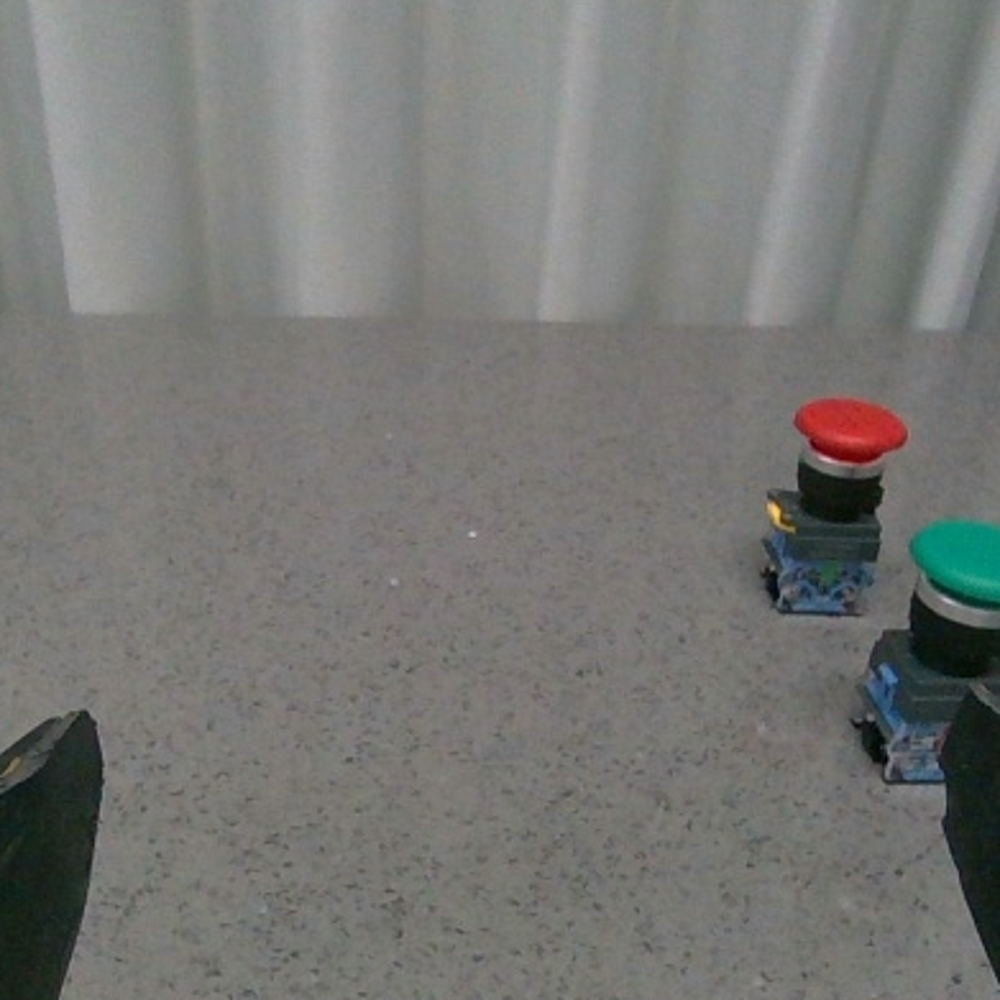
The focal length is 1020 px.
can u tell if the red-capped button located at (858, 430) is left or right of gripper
right

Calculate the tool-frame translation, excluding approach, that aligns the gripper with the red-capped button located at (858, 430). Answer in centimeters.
right: 14.8 and down: 8.1

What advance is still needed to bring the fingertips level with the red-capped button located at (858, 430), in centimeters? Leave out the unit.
24.7

